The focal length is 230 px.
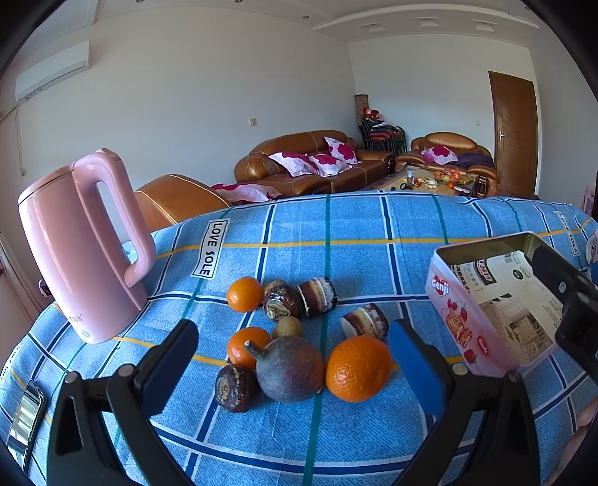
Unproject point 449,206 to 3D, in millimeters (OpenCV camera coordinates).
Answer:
(223, -69, 264)

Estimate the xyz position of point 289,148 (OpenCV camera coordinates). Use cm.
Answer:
(-3.3, -124.4, 246.9)

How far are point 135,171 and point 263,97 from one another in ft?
5.748

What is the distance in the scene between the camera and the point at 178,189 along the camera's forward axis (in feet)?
3.257

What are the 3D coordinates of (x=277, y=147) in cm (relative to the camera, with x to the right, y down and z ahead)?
(-17.4, -124.3, 241.2)

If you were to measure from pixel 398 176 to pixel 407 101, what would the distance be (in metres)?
2.643

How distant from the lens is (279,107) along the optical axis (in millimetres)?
2534

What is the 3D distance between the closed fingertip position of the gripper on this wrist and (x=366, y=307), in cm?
7.8

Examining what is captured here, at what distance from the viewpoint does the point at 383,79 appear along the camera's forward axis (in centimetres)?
306.3

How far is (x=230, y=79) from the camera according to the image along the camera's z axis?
1.949 metres

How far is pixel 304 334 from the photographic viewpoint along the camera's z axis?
20.2 cm

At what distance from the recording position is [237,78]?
6.564 ft

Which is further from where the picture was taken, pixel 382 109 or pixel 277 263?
pixel 382 109

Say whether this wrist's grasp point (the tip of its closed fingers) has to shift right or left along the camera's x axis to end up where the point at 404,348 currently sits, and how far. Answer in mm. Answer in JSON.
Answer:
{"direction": "right", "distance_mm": 49}

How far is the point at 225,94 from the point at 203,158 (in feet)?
2.654

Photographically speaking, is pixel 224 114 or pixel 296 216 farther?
pixel 224 114

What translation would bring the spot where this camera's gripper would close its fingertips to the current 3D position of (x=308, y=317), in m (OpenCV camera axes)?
(0.016, 0.023, 0.079)

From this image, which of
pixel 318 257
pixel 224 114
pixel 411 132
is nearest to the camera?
pixel 318 257

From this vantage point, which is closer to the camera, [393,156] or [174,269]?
[174,269]

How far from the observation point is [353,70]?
3311mm

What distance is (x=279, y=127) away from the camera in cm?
263.0

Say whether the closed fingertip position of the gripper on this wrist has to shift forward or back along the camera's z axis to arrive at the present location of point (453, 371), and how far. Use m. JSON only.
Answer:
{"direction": "back", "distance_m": 0.071}

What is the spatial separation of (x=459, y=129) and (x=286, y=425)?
441.1 centimetres

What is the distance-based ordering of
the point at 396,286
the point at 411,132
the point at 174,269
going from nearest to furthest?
the point at 396,286 < the point at 174,269 < the point at 411,132

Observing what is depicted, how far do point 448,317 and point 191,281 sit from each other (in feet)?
0.974

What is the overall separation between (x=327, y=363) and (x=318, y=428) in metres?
0.050

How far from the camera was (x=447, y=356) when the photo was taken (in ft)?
0.481
